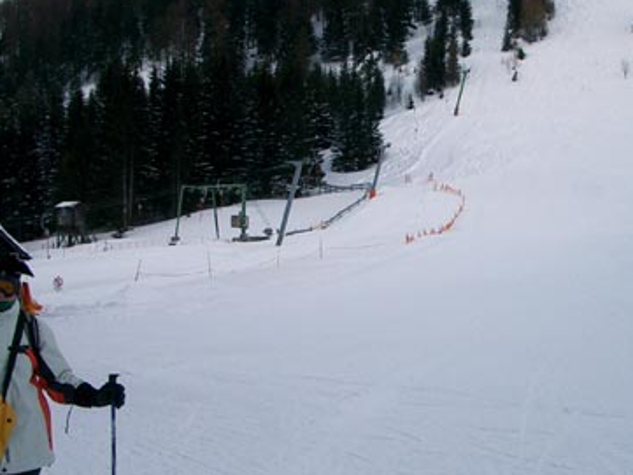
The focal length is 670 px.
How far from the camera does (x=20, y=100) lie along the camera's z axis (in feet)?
269

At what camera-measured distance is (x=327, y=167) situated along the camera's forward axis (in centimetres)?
5381

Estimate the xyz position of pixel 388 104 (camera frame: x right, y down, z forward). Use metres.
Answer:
(7.16, -13.17, 65.25)

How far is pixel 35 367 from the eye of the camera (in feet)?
11.5

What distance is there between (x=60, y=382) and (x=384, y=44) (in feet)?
255

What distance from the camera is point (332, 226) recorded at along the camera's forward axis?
31.6m

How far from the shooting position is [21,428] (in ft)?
11.1

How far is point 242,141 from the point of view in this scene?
48.6 meters

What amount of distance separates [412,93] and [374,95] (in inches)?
264

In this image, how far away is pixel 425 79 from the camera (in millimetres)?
63164

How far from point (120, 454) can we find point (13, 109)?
7676cm

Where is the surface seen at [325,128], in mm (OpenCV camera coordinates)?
(785, -8718, 53352)

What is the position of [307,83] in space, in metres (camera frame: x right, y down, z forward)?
(-0.65, -13.07, 56.50)

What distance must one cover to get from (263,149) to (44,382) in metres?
45.3

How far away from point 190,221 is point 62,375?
3820cm

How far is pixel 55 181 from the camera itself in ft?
168

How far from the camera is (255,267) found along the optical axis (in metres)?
22.0
